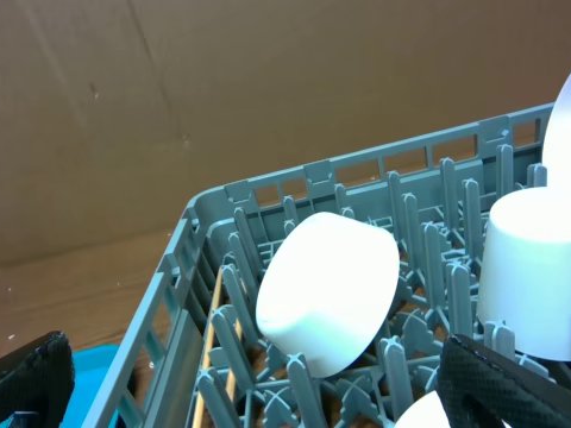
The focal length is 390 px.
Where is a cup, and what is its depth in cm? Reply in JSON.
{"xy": [550, 257], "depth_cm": 20.4}
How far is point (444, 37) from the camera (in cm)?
50.9
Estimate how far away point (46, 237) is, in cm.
68.4
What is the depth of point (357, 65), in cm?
53.1
